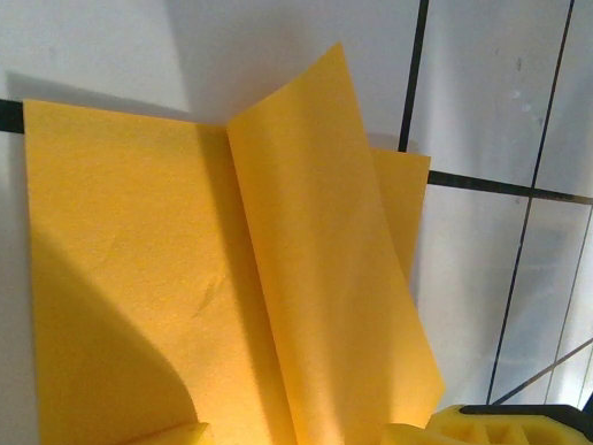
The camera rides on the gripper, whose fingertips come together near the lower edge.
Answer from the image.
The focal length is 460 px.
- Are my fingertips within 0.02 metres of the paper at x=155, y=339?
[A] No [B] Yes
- A
